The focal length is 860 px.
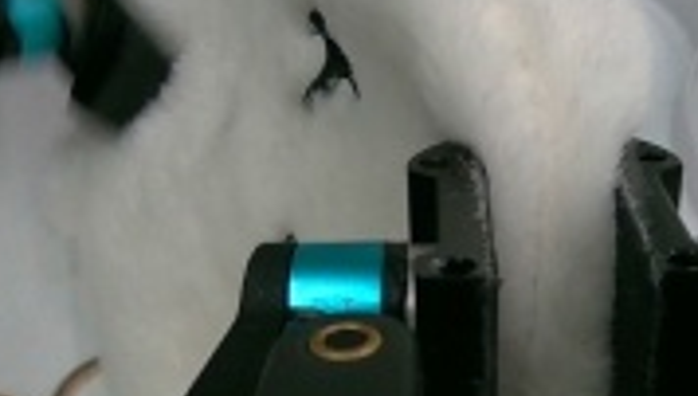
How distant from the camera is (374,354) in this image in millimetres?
73

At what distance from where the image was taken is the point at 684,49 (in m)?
0.296

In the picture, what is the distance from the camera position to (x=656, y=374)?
8.4cm

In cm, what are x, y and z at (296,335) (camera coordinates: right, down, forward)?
(-0.4, 1.2, 7.7)

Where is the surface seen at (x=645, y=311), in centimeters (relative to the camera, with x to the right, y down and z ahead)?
(3.2, 1.2, 8.7)

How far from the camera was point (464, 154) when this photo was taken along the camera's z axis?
11.4 cm

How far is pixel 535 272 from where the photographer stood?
4.24 inches

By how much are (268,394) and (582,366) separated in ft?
0.178

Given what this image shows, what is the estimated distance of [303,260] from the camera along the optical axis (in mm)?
94

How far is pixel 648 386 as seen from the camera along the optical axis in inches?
3.34

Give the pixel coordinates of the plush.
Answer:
(425, 41)

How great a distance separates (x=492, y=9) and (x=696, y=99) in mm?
163

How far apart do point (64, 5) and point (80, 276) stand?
0.072 metres

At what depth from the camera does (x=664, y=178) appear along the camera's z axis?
104 mm
